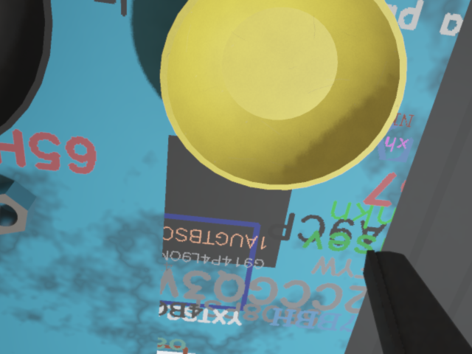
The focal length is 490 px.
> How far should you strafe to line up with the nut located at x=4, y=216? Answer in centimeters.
left: 12.2 centimeters
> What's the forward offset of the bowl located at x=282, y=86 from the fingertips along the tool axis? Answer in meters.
0.152 meters
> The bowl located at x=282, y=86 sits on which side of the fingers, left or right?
right
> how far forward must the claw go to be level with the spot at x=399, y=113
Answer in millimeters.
156 millimeters
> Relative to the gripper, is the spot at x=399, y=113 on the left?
no
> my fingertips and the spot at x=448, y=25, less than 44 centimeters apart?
yes
